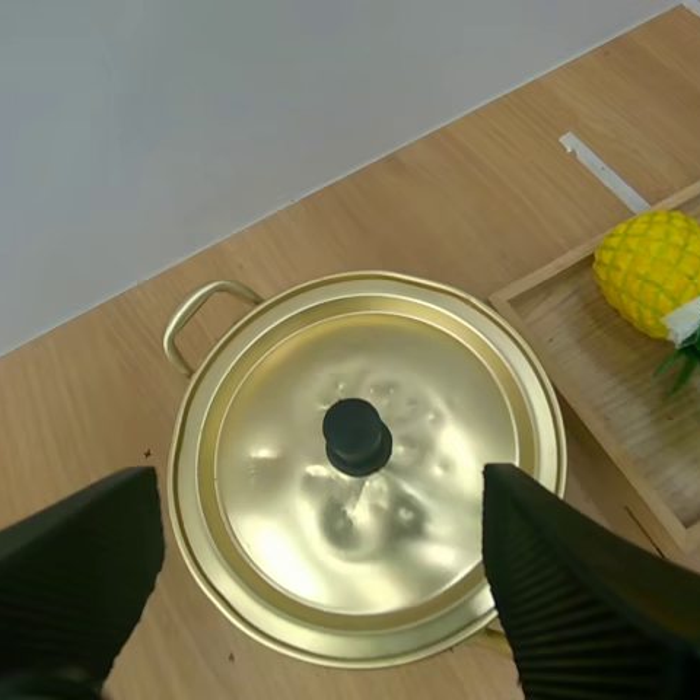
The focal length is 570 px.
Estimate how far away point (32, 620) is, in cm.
7.7
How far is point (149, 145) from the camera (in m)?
0.307
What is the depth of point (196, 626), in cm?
28.7
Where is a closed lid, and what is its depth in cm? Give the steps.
Location: (429, 423)
Endpoints: (262, 643), (458, 290)
Size in pixels = √((458 − 262)² + (643 − 290)²) = 404 px
Real size ≈ 16.9 cm
Depth = focal length × real size ÷ size in pixels = 570 × 16.9 ÷ 404 = 23.8 cm
